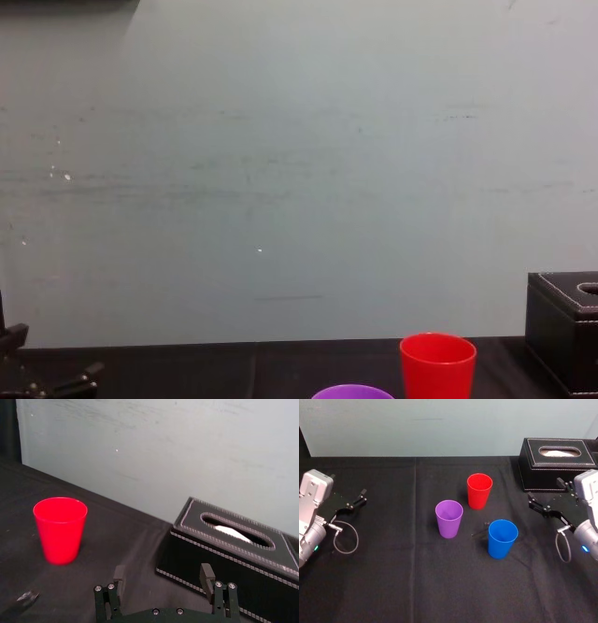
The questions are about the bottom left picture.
Actual length of the red cup at (60, 530), please. In millimeters, please. No need to be exact. Just the number.
95
Could you tell me the width of the red cup at (60, 530) (millimeters)? No need to be exact. Just the number.
57
From this vantage point, how far off is the red cup at (60, 530) (millimeters)? No need to be exact. Just the number.
221
